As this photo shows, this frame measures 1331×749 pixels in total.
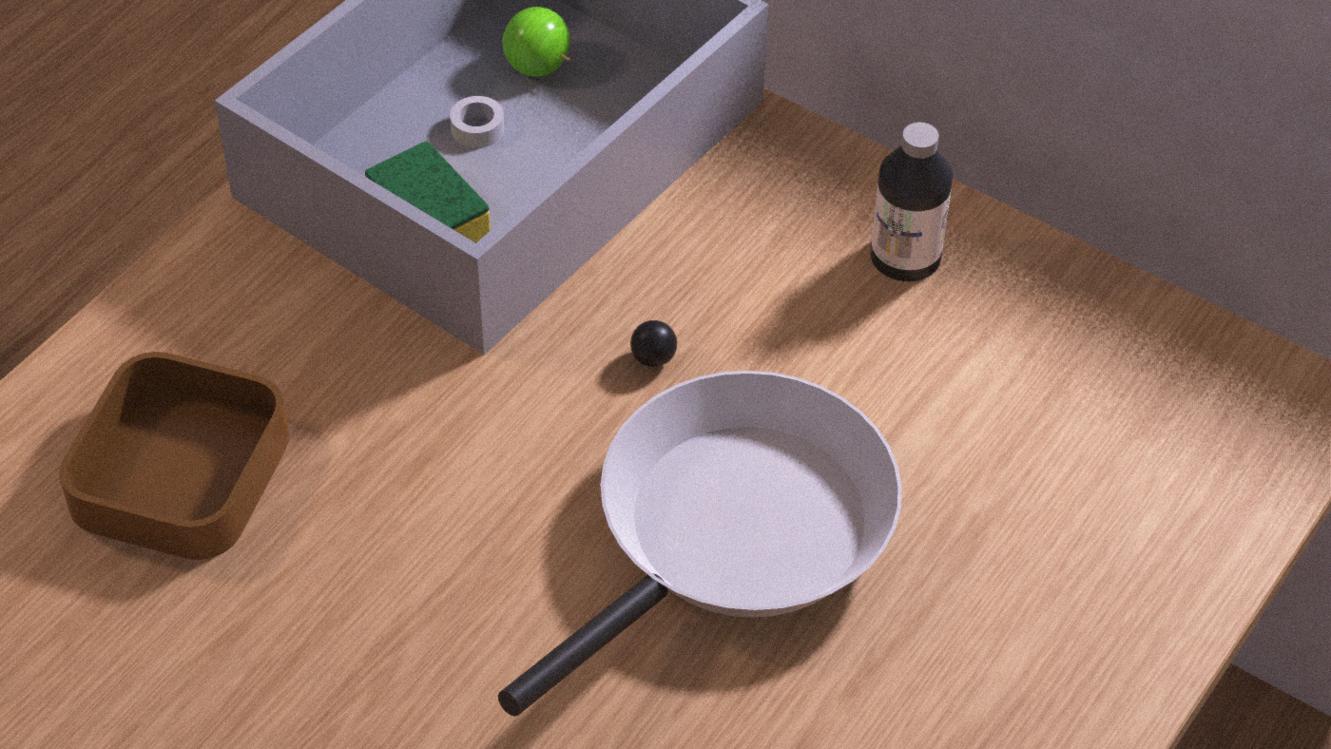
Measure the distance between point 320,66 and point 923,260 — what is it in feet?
1.860

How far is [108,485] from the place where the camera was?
202.0cm

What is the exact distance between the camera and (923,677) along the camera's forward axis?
75.30 inches

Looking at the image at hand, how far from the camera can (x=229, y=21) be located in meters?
3.633

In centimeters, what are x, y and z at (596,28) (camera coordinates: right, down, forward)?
(-6.6, -33.2, 238.1)

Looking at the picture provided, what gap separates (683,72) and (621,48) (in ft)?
0.674

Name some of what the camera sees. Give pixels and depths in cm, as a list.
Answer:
- bottle (912, 206): 210.6 cm
- ball (653, 343): 208.3 cm

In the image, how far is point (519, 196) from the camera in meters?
2.236

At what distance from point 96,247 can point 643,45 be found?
4.050 ft

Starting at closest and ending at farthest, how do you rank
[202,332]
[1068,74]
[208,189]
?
1. [202,332]
2. [1068,74]
3. [208,189]

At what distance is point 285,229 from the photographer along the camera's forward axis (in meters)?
2.208

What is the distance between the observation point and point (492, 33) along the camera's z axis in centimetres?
237.5

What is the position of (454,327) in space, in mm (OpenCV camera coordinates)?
(-180, -40, 2122)

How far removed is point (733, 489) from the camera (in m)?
2.023

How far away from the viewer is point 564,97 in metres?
2.320

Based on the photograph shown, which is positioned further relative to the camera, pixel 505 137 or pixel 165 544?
pixel 505 137

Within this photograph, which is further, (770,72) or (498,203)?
(770,72)

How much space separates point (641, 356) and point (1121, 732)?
1.672ft
